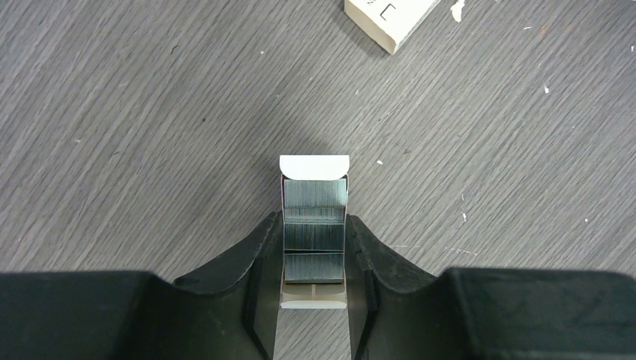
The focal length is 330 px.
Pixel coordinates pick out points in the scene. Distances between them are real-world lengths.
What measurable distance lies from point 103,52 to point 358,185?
0.14 metres

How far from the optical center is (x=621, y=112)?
17.2 cm

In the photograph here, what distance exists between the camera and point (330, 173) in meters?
0.13

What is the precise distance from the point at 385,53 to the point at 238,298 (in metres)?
0.14

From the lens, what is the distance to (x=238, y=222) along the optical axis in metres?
0.16

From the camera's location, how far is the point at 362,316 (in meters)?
0.08

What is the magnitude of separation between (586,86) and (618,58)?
2.1cm

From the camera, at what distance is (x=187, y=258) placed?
6.51 inches

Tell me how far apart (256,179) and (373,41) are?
8.8cm

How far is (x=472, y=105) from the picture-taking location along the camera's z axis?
165mm

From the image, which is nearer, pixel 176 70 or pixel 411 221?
pixel 176 70

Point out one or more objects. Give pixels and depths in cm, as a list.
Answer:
- open staple box (316, 196): 13.8 cm

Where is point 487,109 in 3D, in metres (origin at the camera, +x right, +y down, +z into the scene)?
(0.087, -0.037, 0.166)

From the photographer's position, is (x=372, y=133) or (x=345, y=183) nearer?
(x=345, y=183)

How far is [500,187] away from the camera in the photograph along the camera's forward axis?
173 mm

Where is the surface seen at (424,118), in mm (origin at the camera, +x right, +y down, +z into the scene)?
(54, -32, 164)

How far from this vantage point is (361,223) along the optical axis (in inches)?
5.02
